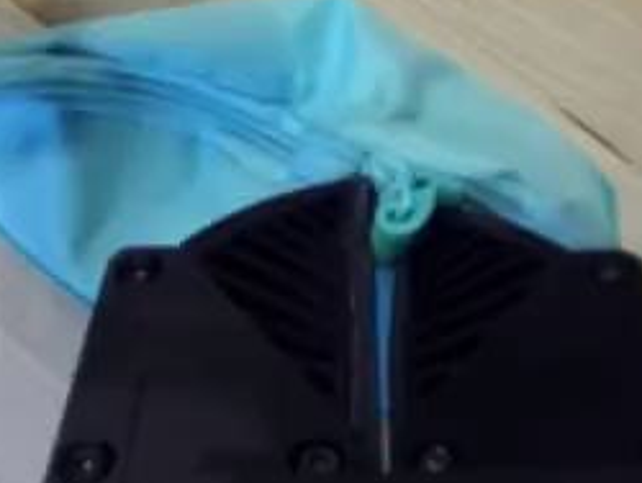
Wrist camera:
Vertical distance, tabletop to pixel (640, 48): 0.0 centimetres
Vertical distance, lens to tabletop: 33.3 centimetres
